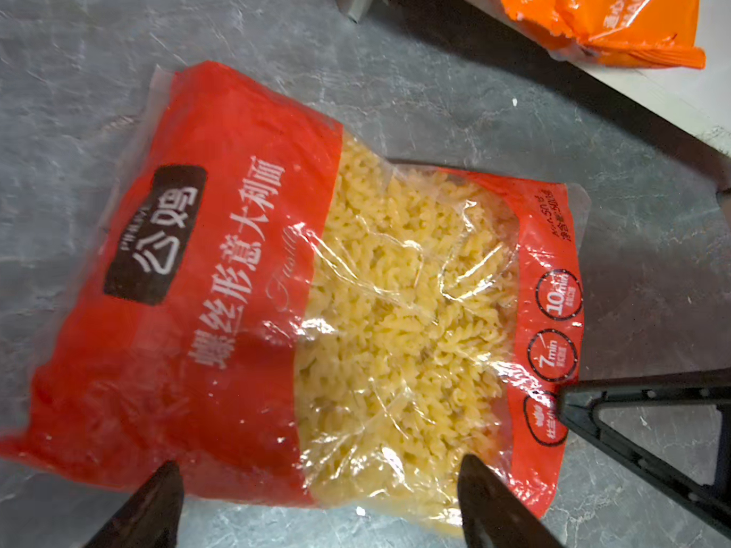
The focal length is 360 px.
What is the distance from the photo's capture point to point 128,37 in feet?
0.555

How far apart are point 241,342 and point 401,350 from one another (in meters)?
0.066

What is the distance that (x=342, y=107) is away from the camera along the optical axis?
22.5cm

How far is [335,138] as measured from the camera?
16.3 centimetres

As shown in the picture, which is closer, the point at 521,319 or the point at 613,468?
the point at 521,319

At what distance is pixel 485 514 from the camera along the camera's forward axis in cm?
8.3

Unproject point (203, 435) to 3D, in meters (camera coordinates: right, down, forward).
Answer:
(-0.053, 0.049, 0.112)

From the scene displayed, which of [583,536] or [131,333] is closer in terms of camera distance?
[131,333]

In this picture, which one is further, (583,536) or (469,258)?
(583,536)

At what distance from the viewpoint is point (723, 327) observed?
38.0cm

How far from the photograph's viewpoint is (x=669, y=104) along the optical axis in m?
0.297

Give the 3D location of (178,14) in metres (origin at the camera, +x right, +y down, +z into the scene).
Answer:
(-0.103, -0.134, 0.185)

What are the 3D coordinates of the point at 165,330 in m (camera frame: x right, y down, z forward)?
(-0.066, 0.017, 0.110)

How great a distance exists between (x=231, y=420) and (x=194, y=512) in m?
0.056

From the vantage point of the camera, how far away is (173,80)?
0.175 meters

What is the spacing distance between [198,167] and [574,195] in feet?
0.990

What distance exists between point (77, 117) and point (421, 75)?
0.218 meters

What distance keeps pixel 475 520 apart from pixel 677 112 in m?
0.342

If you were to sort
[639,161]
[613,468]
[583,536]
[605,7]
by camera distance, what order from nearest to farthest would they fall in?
[605,7], [583,536], [613,468], [639,161]

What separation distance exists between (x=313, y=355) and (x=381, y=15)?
0.792 feet

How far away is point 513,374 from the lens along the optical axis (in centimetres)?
17.2

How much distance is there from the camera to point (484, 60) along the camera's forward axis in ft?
1.005

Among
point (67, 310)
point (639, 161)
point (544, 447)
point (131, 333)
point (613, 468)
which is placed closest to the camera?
point (131, 333)
